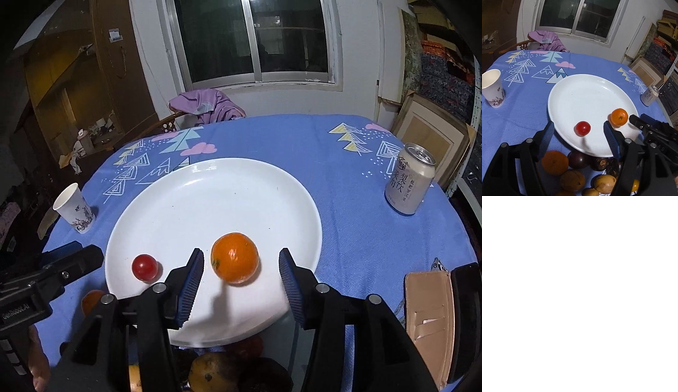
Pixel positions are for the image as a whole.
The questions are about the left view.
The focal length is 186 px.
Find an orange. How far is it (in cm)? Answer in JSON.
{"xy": [235, 258], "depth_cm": 14.8}
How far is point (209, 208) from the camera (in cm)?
25.3
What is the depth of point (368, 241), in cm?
18.4
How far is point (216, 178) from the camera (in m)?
0.283
